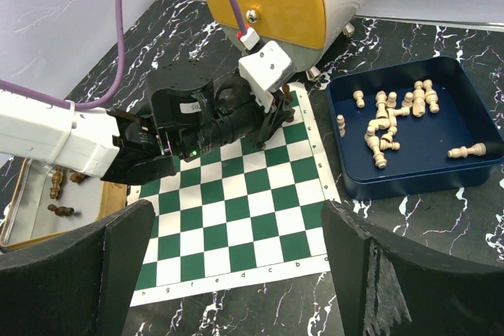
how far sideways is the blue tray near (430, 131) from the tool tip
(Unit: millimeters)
273 millimeters to the right
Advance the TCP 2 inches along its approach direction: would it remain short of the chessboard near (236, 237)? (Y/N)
Y
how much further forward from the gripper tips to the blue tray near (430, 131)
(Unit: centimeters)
approximately 24.1 centimeters
